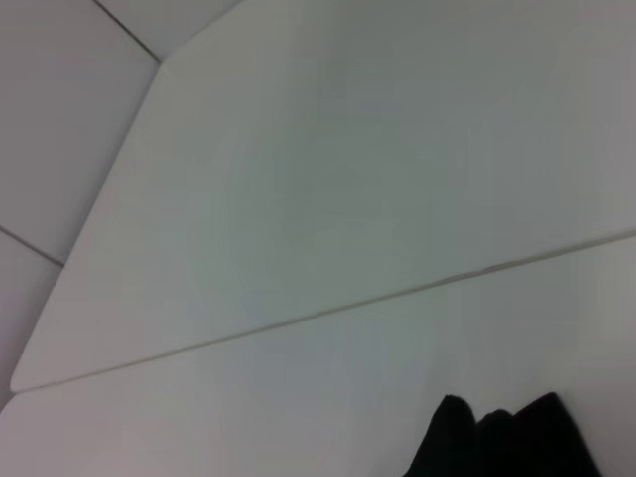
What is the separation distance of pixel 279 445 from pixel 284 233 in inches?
7.19

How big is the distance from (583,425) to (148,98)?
2.812ft

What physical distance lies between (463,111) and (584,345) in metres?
0.210

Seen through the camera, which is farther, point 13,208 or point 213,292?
point 13,208

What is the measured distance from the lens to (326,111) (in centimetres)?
57.4

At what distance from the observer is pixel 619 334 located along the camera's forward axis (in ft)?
0.912

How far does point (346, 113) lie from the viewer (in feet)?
1.802

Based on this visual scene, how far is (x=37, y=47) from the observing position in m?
0.854

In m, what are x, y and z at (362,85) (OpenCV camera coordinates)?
(0.040, -0.139, 0.558)

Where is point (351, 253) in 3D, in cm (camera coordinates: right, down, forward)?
(2.3, 1.0, 43.4)

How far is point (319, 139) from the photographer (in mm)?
555

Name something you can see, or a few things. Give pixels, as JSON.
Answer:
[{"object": "shirt", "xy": [500, 441]}]

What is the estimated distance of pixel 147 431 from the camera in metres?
0.476

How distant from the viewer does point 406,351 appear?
1.157ft

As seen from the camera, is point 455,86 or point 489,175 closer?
point 489,175

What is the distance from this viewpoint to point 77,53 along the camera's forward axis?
2.964 ft

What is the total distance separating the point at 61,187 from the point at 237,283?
1.462 ft

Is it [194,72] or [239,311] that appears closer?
[239,311]
